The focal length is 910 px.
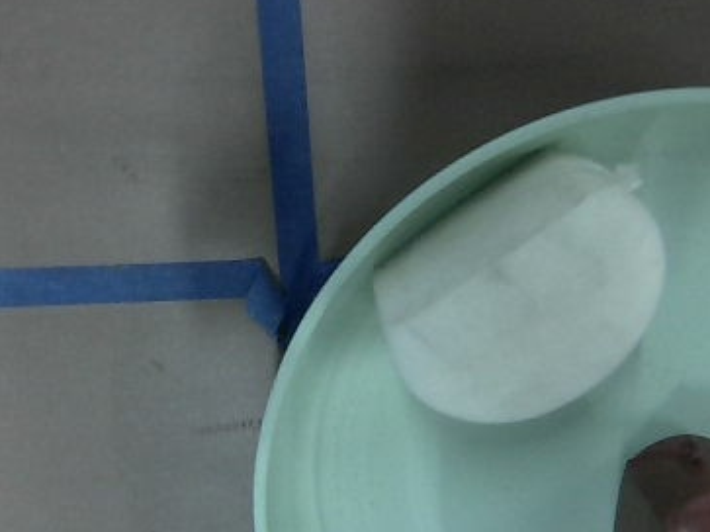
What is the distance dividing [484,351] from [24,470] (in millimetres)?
131

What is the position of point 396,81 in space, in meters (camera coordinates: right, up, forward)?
(0.010, 0.043, 0.214)

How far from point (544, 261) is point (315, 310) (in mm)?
51

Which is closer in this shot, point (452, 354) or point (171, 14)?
point (452, 354)

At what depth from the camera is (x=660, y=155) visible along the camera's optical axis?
209 mm

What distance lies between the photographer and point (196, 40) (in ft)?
0.694

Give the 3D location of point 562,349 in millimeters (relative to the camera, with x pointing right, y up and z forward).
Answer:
(44, -18, 189)

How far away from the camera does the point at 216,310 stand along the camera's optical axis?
229 mm

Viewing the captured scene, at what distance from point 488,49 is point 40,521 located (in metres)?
0.169

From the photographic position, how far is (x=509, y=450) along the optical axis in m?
0.237

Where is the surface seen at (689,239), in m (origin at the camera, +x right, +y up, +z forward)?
(0.082, 0.007, 0.222)

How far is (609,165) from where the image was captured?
8.27 inches

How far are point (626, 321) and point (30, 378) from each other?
0.485 ft

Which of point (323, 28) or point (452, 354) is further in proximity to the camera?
point (323, 28)

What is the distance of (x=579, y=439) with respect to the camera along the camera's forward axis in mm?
237

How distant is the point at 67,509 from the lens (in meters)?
0.244

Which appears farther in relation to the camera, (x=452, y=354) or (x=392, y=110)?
(x=392, y=110)

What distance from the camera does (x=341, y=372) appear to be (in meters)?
0.220

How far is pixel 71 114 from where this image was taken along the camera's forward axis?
0.216 m

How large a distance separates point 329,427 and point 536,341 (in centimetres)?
6.3

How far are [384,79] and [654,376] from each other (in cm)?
10.3
